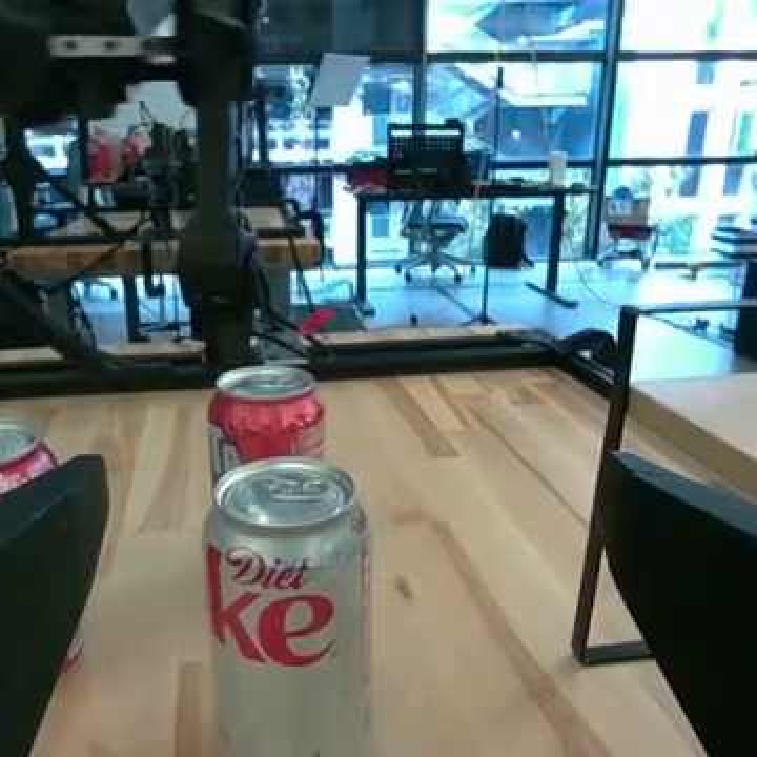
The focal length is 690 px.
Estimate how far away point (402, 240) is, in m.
3.79
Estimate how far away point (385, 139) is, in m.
3.65
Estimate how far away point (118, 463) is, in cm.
56.7
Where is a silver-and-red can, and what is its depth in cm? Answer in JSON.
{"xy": [268, 413], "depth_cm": 35.5}
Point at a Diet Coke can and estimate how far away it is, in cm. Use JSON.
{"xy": [287, 524], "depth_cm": 23.5}
